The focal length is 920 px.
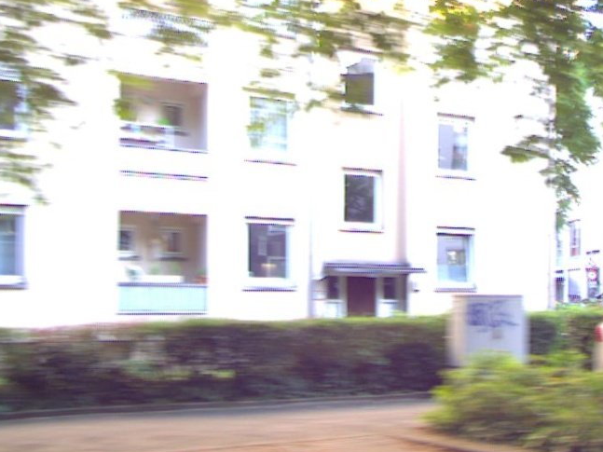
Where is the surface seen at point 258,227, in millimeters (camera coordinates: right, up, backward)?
(-959, -47, -21248)

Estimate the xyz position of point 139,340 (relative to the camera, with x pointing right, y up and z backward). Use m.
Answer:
(-1.98, -1.37, -11.40)

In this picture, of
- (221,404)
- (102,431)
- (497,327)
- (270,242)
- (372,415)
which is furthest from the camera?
(270,242)

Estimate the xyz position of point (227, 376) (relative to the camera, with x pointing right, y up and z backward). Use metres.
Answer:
(-0.93, -1.84, -11.73)

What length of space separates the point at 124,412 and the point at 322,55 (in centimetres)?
467

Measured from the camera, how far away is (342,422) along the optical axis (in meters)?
9.57

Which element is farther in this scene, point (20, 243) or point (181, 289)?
point (181, 289)

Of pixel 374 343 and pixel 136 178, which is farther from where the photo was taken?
pixel 136 178

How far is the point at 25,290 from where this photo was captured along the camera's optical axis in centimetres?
1838

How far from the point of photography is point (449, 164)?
925 inches

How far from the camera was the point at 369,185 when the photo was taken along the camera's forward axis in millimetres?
24320

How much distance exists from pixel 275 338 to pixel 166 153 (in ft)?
28.4

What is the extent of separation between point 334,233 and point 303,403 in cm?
1099

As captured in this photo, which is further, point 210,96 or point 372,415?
point 210,96

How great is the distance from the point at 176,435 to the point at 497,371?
3.19 meters

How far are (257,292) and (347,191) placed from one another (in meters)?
5.47

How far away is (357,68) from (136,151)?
40.6 ft

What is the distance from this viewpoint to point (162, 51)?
28.8ft

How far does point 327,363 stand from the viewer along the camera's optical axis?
12.2 m

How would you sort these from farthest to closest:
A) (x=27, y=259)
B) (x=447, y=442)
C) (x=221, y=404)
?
1. (x=27, y=259)
2. (x=221, y=404)
3. (x=447, y=442)

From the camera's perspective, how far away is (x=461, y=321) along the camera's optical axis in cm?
1262

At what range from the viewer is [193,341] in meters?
11.4

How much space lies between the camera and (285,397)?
11.6 metres
